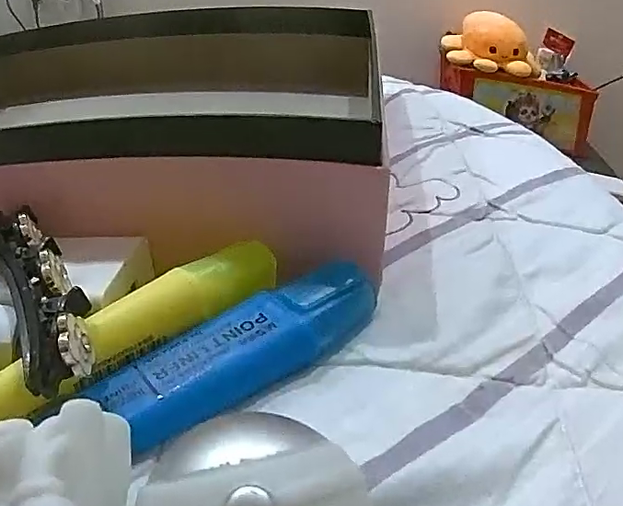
the spot at column 421, row 362–the spot at column 322, row 405 distance (cm) = 3.3
distance from camera to the spot at column 172, row 379 (cm) = 13.6
the spot at column 576, row 156 depth (cm) = 118.3
the spot at column 44, row 143 depth (cm) = 16.9
